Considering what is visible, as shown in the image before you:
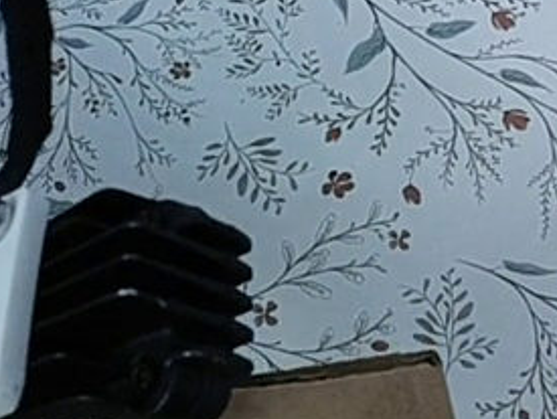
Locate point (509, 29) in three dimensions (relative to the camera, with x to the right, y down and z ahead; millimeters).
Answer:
(141, -106, 393)

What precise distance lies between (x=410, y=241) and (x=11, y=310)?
10.61 inches

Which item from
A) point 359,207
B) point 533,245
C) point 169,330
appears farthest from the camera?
point 359,207

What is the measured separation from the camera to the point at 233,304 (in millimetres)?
99

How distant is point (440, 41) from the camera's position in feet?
1.305

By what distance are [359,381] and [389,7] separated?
1.073ft

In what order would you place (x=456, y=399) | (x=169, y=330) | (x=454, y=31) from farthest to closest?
1. (x=454, y=31)
2. (x=456, y=399)
3. (x=169, y=330)

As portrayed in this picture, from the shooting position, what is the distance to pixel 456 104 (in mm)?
375

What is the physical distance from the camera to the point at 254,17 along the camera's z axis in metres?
0.428

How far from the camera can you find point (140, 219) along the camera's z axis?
3.71 inches

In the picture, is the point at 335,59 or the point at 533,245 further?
the point at 335,59

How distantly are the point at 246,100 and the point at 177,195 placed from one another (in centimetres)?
7.1

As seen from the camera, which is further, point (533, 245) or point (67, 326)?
point (533, 245)

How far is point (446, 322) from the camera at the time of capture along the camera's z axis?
0.320 metres

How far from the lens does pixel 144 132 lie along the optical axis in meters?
0.399

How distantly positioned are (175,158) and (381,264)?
5.17 inches

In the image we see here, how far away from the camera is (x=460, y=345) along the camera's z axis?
0.314 meters

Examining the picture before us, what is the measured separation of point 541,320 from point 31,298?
0.272 m

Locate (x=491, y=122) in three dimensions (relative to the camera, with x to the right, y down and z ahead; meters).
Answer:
(0.117, -0.046, 0.366)

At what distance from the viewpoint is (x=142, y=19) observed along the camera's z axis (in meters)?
0.444

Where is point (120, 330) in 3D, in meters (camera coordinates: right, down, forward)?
(-0.021, 0.017, 0.091)

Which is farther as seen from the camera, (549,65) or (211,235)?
(549,65)

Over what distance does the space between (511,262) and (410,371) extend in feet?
0.693
